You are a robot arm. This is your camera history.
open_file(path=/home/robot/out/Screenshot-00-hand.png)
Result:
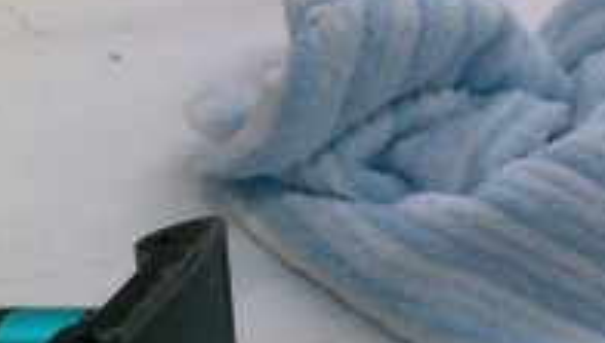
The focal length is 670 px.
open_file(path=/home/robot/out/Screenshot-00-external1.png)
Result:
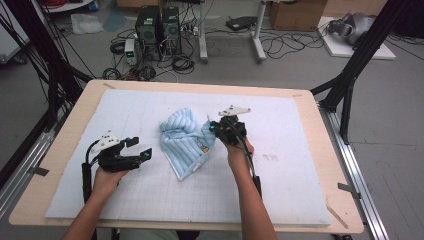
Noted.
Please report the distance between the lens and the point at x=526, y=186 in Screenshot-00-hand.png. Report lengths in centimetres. 18.4 cm
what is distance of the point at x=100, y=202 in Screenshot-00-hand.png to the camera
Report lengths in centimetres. 21.8 cm
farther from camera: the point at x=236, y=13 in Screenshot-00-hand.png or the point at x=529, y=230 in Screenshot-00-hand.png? the point at x=236, y=13 in Screenshot-00-hand.png
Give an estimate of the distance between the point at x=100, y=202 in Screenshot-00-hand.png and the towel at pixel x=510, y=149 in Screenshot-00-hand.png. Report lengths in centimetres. 12.8 cm
